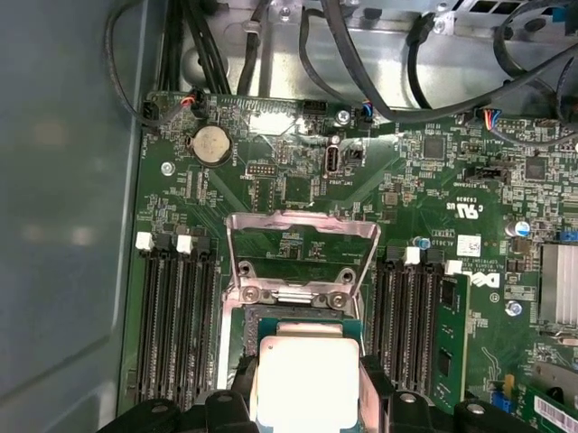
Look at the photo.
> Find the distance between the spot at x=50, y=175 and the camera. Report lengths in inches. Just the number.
5.0
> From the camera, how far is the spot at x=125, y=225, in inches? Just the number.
7.5
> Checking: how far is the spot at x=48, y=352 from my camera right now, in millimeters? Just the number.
134
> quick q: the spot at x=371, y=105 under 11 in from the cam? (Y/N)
Y
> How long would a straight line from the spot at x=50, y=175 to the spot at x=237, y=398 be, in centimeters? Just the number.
10.1
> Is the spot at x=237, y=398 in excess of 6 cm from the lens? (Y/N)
Y
